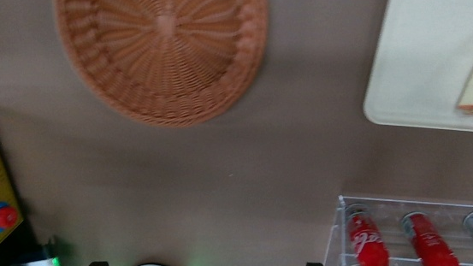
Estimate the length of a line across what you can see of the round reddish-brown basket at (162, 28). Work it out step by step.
Actual size ≈ 28.9 cm
Opposite edges: (62, 38), (265, 38)
Apparent size = 265 - 62 = 203 px
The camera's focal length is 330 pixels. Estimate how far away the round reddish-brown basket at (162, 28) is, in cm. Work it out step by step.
Depth = focal length × actual size / apparent size = 330 × 28.9 / 203 = 47.0 cm
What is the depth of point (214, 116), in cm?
51.0
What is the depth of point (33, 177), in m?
0.657
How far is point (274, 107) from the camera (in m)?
0.546
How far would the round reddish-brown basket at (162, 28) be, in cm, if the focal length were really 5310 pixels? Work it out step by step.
Depth = focal length × actual size / apparent size = 5310 × 28.9 / 203 = 756.0 cm
